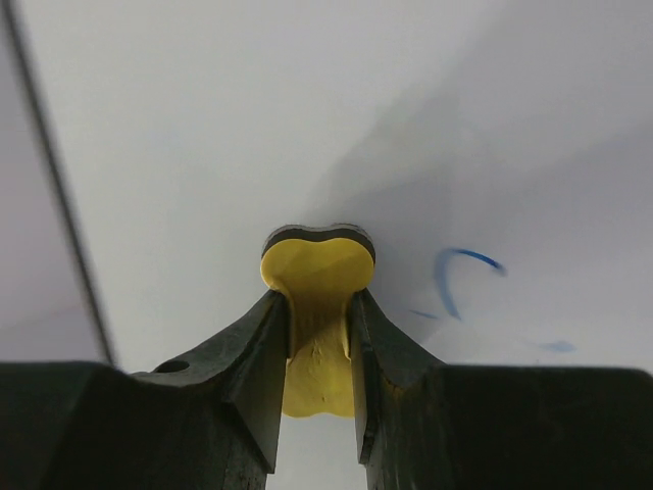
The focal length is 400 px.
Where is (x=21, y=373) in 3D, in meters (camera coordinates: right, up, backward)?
(-0.027, -0.011, -0.034)

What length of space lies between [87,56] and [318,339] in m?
0.126

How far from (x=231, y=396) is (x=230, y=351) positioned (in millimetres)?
20

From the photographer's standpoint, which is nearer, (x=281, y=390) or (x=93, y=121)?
(x=281, y=390)

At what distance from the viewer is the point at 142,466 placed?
0.044 metres

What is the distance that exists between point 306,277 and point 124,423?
0.090 meters

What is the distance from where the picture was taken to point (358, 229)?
13.6 cm

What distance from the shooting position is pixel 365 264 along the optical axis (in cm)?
12.8

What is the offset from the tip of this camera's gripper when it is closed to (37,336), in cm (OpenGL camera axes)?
(-45.3, -12.5, -46.2)

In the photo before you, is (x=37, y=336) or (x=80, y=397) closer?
(x=80, y=397)

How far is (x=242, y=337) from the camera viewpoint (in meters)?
0.093

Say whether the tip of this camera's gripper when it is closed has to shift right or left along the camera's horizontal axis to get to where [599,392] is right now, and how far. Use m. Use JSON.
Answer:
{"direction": "right", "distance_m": 0.027}

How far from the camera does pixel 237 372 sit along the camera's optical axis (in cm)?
7.3

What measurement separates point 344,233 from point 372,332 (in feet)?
0.136

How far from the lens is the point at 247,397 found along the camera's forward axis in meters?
0.076

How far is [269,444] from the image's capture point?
0.100 m

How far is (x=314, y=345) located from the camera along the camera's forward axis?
0.453 feet

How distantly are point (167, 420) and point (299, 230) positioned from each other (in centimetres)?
8.7

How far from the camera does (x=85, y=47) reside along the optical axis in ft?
0.446

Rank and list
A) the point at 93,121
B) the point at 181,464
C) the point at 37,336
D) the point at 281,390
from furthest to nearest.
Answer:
the point at 37,336, the point at 93,121, the point at 281,390, the point at 181,464

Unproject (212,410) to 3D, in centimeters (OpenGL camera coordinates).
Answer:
(-1.7, -2.4, -5.7)

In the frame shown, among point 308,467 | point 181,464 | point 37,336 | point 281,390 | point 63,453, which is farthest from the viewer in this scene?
point 37,336

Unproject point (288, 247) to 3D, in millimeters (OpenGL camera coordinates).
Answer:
(-14, -1, -124)

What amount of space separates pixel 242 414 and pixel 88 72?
0.132m

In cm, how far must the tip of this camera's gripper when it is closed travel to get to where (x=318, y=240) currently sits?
3.1

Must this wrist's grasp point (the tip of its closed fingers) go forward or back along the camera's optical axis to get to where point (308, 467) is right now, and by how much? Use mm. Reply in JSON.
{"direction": "forward", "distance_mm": 49}

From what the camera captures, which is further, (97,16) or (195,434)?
(97,16)
